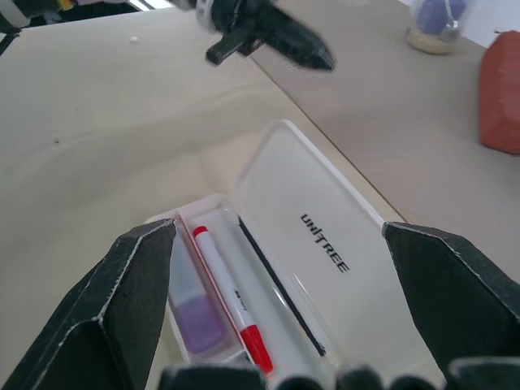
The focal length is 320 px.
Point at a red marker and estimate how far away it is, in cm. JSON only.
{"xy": [242, 318], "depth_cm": 23.0}
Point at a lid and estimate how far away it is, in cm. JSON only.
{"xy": [314, 227], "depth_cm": 23.4}
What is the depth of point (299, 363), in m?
0.222
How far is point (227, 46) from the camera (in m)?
0.277
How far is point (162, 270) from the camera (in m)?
0.087
